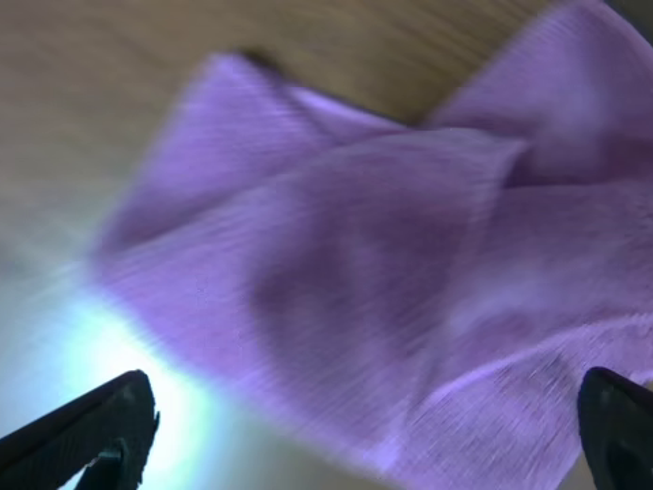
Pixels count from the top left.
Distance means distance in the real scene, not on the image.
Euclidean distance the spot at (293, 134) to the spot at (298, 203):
2.6 centimetres
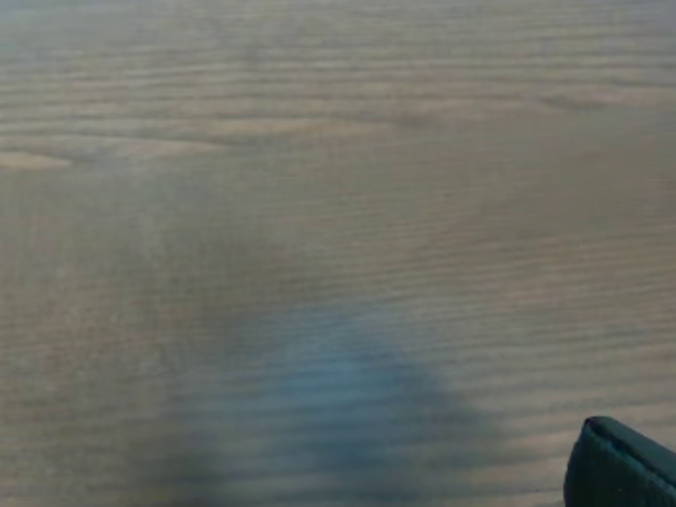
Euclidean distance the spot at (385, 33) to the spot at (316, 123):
9.1 centimetres
